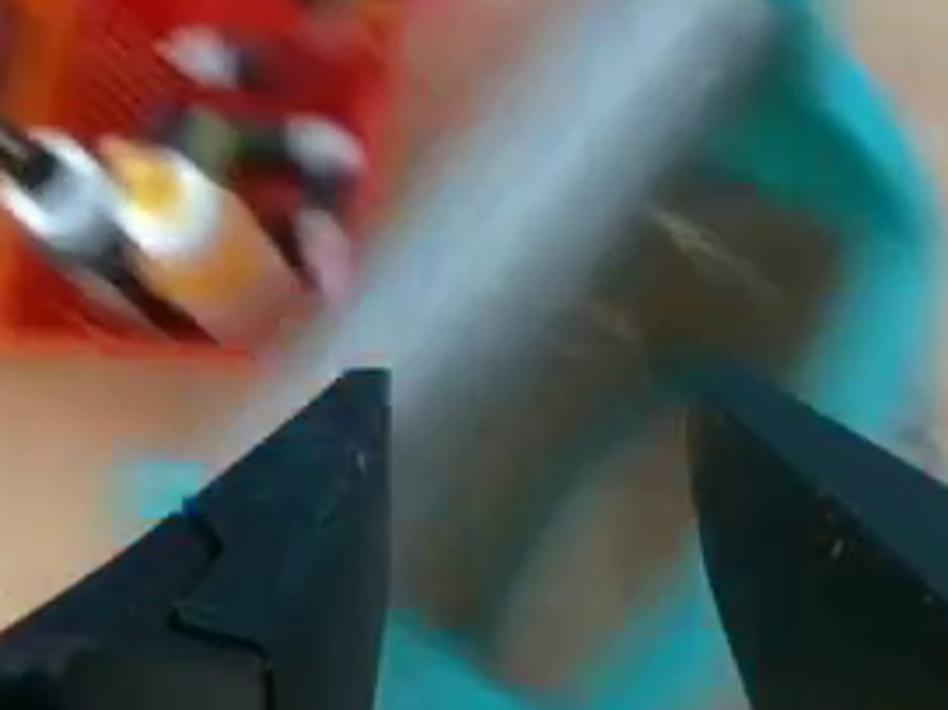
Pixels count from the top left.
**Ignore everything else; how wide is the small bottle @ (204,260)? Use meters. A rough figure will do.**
0.04 meters.

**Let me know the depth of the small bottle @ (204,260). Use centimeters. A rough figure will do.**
32 centimeters.

